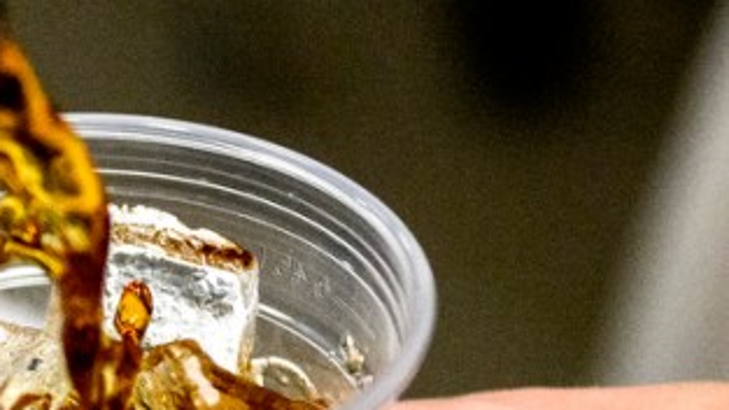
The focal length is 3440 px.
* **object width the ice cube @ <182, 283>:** 3.1 cm
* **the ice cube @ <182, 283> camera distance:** 61.6 cm
